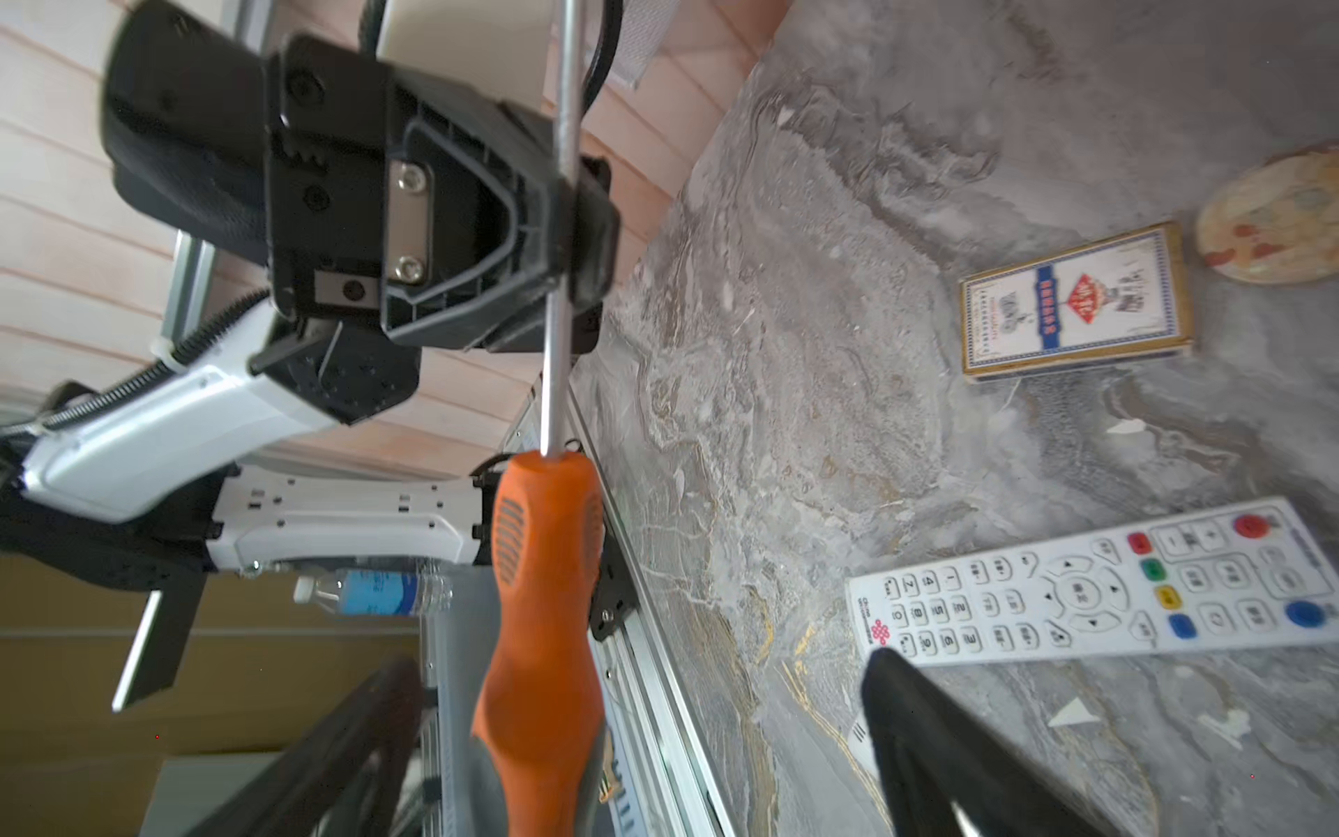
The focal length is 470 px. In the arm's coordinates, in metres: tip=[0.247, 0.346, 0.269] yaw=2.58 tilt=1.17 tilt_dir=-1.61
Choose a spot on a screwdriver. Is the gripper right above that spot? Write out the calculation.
Screwdriver: at (539, 602)
Going straight down, the gripper lands at: (987, 661)
Offset right in the image: about -0.003 m
Offset up in the image: about 0.012 m
Image right, in the arm's axes = (cos(yaw), sin(yaw)) = (cos(2.58), sin(2.58)) = (-0.846, 0.533)
Image up, in the arm's axes = (-sin(yaw), cos(yaw)) = (-0.533, -0.846)
Move = offset right * image right + offset up * image up = -0.003 * (-0.846, 0.533) + 0.012 * (-0.533, -0.846) = (-0.004, -0.012) m
New position = tip + move = (0.247, 0.346) + (-0.004, -0.012) = (0.243, 0.334) m
Distance to move = sqrt((-0.004)^2 + (-0.012)^2) = 0.013 m
Lined up (within 0.02 m)? 0.013 < 0.02, so yes
